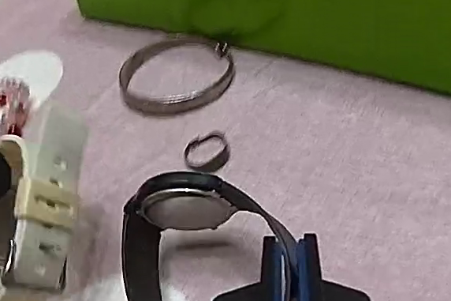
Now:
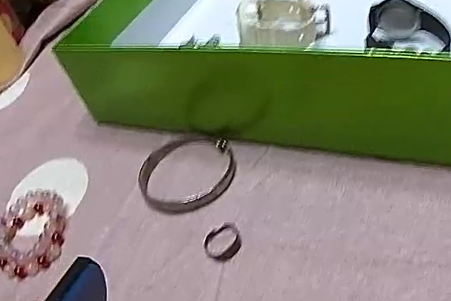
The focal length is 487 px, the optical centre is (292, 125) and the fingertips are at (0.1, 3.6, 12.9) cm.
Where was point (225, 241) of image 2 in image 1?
[210, 151]
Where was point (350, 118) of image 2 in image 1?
[380, 29]
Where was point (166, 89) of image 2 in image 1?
out of view
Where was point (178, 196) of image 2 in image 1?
[162, 95]
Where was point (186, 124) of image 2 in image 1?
[184, 24]
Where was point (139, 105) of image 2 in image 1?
out of view
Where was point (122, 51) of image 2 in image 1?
out of view
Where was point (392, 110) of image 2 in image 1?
[431, 24]
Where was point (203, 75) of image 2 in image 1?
out of view
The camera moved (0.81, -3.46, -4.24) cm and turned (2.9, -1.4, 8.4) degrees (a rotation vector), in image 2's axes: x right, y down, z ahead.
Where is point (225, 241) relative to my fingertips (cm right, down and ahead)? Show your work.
Same point in image 1: (210, 151)
Lens distortion: small
Without the rotation = (210, 151) rotated by (-2.9, 1.4, -8.4) degrees = (228, 186)
Shift in y = 186 - 241 = -55 px
Pixels from centre = 186 - 125 = 61 px
Depth = (focal length * move down - pixels from centre * move ahead) / shift = (487 * (-3.46) - 61 * (-4.24)) / (-55) = (-1685.02 - (-258.64)) / (-55) = -1426.38 / (-55) = 25.9 cm
Right of the camera ≈ -3.7 cm
Down from the camera ≈ 6.3 cm
Offset = (right, down, depth) - fingertips = (-3.7, 6.3, 25.9) - (0.1, 3.6, 12.9) = (-3.8, 2.7, 13.0) cm
Is that point where the fingertips would close? no
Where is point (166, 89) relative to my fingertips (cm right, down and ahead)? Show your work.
Same point in image 1: out of view, so can't triangulate
Depth ≈ 29.2 cm
Right of the camera ≈ -7.7 cm
Down from the camera ≈ -2.2 cm
Offset = (right, down, depth) - fingertips = (-7.7, -2.2, 29.2) - (0.1, 3.6, 12.9) = (-7.8, -5.8, 16.3) cm
Is that point where the fingertips would close? no
